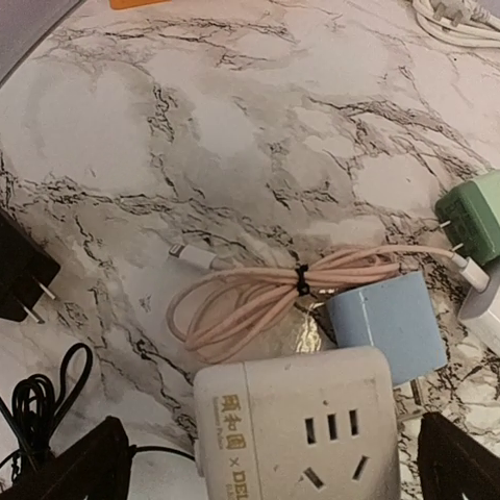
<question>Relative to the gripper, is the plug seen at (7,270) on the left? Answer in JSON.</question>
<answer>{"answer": true}</answer>
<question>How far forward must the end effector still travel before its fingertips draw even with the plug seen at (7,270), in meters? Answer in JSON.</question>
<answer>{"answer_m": 0.044}</answer>
